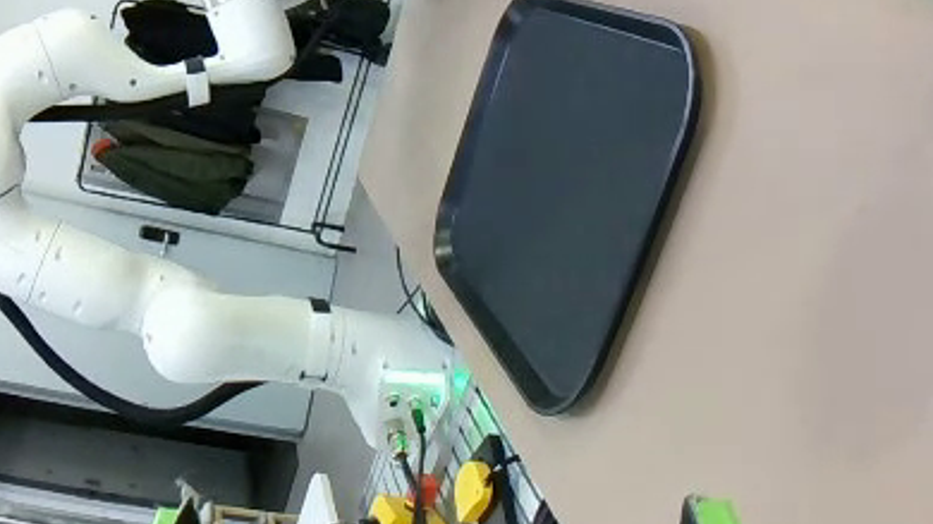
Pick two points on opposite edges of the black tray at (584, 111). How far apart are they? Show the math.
True span ≈ 26.5 cm
Opposite edges: (502, 361), (620, 10)
Span in pixels = √((620 − 502)² + (361 − 10)²) = 370 px
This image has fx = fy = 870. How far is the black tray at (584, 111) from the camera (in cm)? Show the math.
Depth = focal length × true span ÷ span in pixels = 870 × 26.5 ÷ 370 = 62.3 cm
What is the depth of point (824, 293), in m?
0.36
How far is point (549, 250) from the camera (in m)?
0.62
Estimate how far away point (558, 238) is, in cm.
60.7
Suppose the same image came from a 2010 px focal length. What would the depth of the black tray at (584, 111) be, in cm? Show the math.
Depth = focal length × true span ÷ span in pixels = 2010 × 26.5 ÷ 370 = 144.0 cm
